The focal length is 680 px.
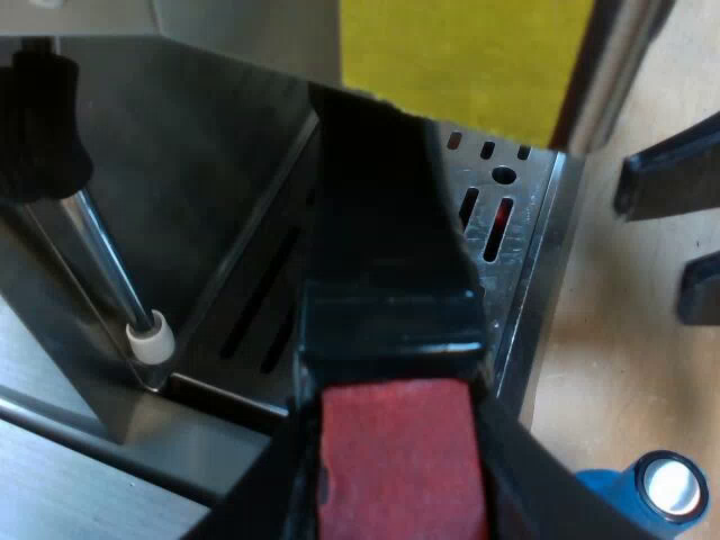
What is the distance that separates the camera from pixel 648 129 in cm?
40.9

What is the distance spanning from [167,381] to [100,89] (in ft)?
0.358

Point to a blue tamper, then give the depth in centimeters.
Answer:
[664,488], 21.7 centimeters

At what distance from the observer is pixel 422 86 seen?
8.0cm

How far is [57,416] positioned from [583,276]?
24.7 centimetres

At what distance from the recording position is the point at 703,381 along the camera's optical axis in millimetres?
316

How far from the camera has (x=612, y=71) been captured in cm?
7.2

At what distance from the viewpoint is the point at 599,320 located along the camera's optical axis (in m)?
0.332

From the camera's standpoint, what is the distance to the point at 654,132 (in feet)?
1.339

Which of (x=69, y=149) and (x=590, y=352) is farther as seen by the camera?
(x=590, y=352)

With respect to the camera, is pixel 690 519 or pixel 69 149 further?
pixel 690 519

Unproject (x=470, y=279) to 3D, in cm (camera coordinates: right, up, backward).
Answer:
(1.4, 0.1, -9.3)

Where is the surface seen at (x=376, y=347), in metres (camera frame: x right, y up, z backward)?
(0.001, -0.008, -0.087)

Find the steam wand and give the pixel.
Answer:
(107, 269)

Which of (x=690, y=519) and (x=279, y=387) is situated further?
(x=279, y=387)

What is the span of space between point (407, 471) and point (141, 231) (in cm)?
15.1

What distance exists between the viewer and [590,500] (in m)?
0.068

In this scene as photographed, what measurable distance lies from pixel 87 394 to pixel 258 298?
74mm

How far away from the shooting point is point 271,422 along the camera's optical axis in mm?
235
